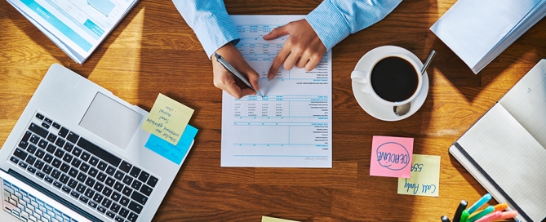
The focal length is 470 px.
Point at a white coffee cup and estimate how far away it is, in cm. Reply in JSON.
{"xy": [373, 92], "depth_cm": 82.4}
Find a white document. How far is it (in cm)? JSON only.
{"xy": [280, 107], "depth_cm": 90.6}
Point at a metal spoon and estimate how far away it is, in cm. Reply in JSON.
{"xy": [408, 105], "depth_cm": 85.8}
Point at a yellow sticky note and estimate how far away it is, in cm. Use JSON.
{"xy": [167, 119], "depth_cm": 90.3}
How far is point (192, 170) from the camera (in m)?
0.900
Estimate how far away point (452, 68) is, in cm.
90.1
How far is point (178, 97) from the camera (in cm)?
91.4
